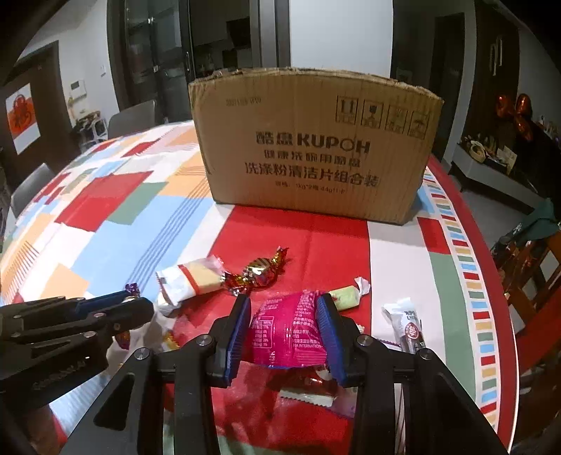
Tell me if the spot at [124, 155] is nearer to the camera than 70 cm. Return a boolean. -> True
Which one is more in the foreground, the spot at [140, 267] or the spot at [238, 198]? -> The spot at [140, 267] is closer to the camera.
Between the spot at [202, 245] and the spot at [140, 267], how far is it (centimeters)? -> It's about 7.6 cm.
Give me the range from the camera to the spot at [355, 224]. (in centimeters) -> Its depth is about 23.1 cm.
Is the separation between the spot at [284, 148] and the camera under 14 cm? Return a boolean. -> False
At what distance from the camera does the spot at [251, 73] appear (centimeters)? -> 13.7 cm, roughly.
